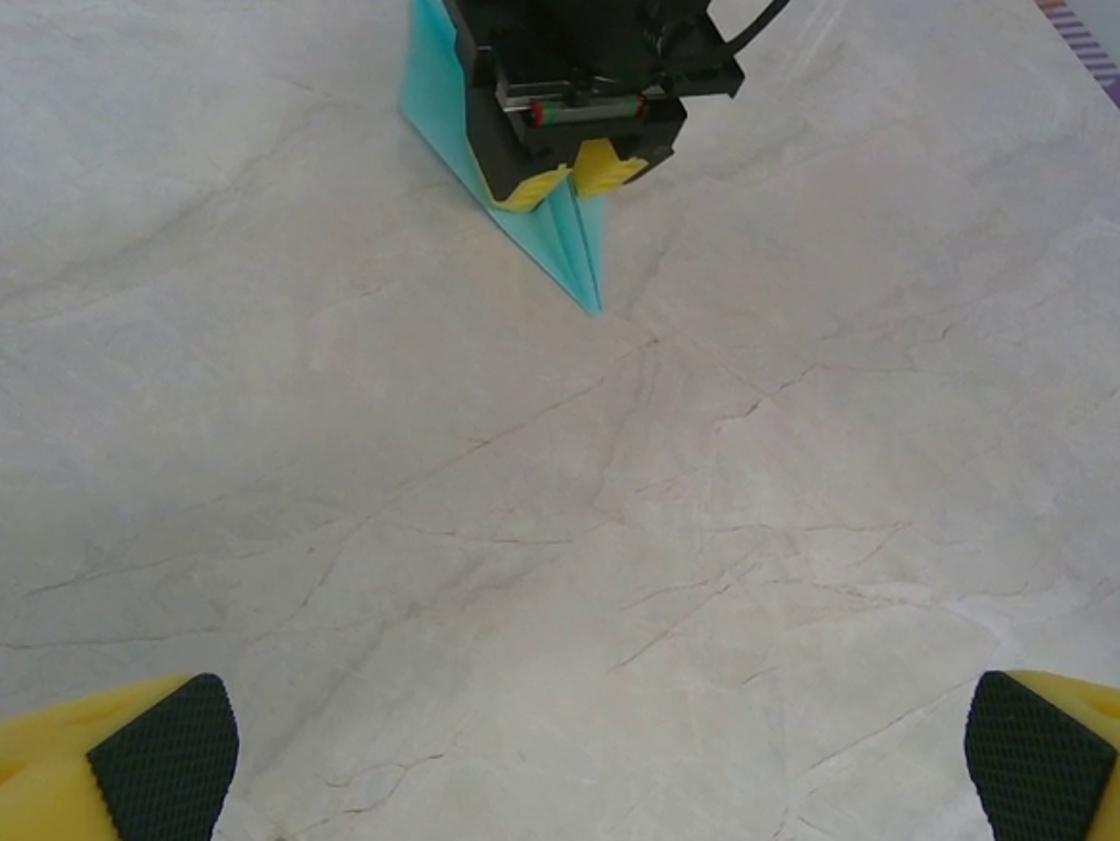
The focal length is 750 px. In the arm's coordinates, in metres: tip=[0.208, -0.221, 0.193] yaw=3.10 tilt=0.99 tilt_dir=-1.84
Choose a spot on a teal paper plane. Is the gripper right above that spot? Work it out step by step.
Teal paper plane: pixel (561, 253)
Where the gripper would land: (419, 786)
Gap right in the picture ≈ 0.040 m
Gap up in the picture ≈ 0.220 m
Picture right, in the arm's axes = (cos(yaw), sin(yaw)) = (cos(3.10), sin(3.10)) = (-0.999, 0.042)
Picture up, in the arm's axes = (-sin(yaw), cos(yaw)) = (-0.042, -0.999)
Move = gap right × picture right + gap up × picture up = 0.040 × (-0.999, 0.042) + 0.220 × (-0.042, -0.999) = (-0.049, -0.218) m
Target = tip + move = (0.208, -0.221) + (-0.049, -0.218) = (0.159, -0.439) m
Length of the move = √((-0.049)² + (-0.218)²) = 0.223 m
Lined up (within 0.02 m)? 0.223 ≥ 0.02, so no
